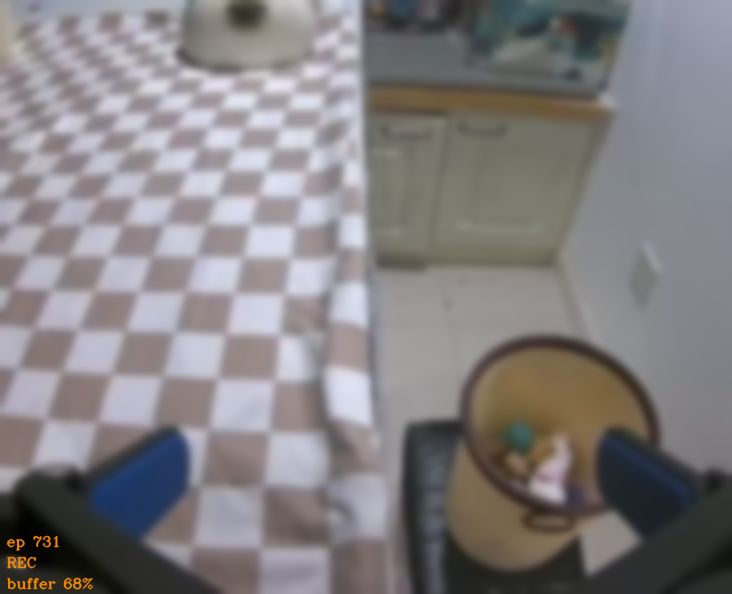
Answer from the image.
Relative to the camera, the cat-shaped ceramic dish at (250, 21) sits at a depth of 68.3 centimetres.
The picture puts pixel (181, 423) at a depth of 37.3 centimetres.
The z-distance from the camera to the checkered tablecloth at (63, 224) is 50.5 centimetres.
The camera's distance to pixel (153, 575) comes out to 6.7 centimetres.
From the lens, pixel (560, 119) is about 126.2 centimetres away.
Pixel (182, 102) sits 66.0 centimetres from the camera.
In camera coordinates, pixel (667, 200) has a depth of 102.7 centimetres.
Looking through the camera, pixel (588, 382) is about 77.1 centimetres away.
